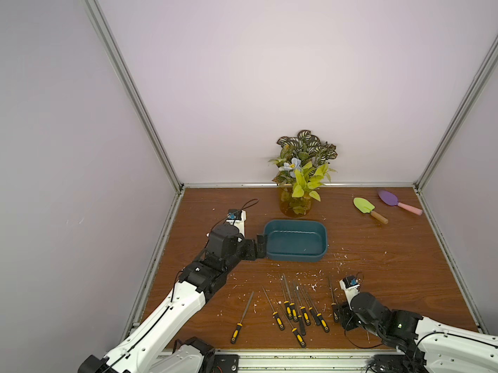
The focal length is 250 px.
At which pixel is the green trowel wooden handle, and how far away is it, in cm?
(364, 206), 115.8 cm
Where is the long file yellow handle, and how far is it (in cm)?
(233, 339), 79.5 cm
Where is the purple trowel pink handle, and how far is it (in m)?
(389, 198), 1.188 m
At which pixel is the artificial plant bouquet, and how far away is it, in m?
(303, 159), 1.054 m
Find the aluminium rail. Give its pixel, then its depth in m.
(260, 370), 0.769 m
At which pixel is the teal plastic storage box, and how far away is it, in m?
(297, 241), 1.055 m
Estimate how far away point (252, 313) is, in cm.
86.1
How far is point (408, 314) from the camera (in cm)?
61.4
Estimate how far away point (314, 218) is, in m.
1.121
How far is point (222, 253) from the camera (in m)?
0.581
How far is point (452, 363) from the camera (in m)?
0.583
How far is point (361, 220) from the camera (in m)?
1.112
